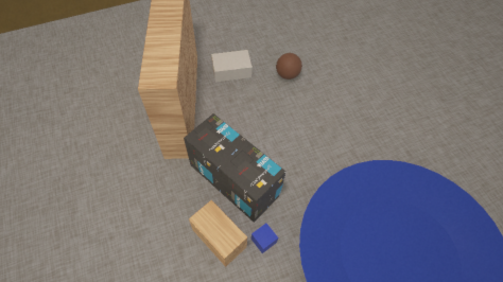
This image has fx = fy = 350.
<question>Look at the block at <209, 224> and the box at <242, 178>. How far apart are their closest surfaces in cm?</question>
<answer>2.7</answer>
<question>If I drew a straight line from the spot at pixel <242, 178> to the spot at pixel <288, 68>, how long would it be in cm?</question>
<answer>23.2</answer>
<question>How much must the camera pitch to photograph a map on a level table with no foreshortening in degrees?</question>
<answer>32</answer>
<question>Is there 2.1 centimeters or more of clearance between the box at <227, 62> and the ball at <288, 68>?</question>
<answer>yes</answer>
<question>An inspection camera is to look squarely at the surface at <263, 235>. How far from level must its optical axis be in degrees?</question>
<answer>89</answer>
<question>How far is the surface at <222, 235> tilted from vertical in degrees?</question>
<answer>90</answer>
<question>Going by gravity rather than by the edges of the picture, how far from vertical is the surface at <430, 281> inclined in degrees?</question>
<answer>90</answer>
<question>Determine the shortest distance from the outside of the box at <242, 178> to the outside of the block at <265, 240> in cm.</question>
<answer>1.5</answer>
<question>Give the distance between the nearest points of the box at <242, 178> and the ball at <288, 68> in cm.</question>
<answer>15.8</answer>
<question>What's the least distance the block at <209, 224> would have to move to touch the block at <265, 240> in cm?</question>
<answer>1.1</answer>
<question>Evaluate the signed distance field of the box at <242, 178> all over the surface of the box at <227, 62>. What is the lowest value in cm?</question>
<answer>12.0</answer>
